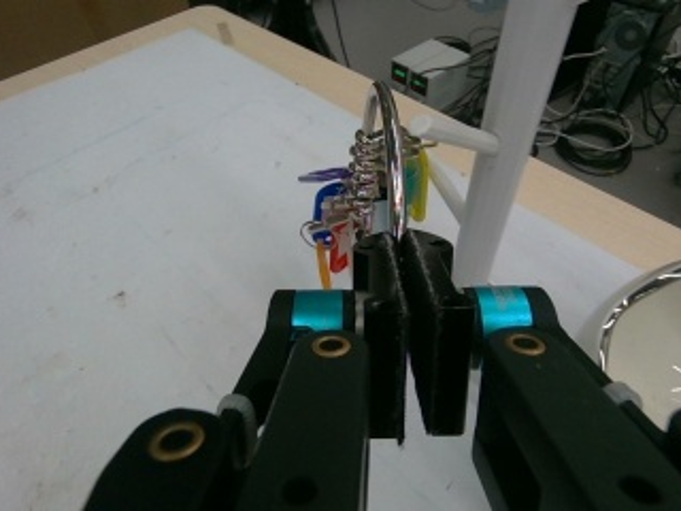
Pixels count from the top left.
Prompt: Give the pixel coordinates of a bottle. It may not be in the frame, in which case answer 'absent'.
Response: absent

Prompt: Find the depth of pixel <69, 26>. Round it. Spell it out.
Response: one hundred fifty-four centimetres

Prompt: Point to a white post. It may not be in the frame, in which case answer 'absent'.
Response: <511, 137>

